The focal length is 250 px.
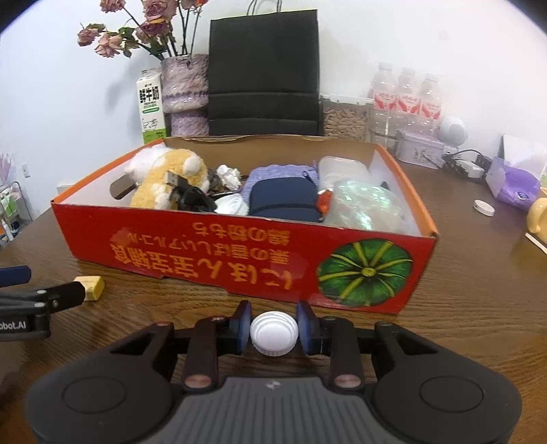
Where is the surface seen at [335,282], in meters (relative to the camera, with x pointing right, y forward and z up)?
(0.039, 0.156, -0.022)

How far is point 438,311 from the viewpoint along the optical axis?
6.61 inches

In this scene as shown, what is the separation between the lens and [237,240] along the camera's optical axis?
5.94 inches

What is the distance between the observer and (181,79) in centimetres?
47.5

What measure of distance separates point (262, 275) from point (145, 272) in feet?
0.34

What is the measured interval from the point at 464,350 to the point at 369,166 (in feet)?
0.85

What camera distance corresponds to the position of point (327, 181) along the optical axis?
270 millimetres

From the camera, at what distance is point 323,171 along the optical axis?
290 mm

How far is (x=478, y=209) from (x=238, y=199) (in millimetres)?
372

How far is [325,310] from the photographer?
173 mm

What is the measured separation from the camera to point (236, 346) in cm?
9.1

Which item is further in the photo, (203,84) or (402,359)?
(203,84)

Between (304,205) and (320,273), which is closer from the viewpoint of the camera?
(320,273)

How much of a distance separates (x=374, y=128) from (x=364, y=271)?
452 mm

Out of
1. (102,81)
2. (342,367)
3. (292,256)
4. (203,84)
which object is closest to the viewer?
(342,367)

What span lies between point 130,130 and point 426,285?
910 mm

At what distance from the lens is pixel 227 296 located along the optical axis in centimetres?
18.7

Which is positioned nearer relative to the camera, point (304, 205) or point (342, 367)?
point (342, 367)

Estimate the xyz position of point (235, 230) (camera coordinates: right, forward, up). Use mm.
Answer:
(-23, 146, 10)

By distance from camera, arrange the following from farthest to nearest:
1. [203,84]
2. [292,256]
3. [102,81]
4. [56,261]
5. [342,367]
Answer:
[102,81], [203,84], [56,261], [292,256], [342,367]

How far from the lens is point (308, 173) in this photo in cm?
30.0

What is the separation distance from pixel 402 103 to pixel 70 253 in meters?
0.69

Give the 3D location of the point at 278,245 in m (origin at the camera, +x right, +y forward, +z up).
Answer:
(0.003, 0.147, 0.001)
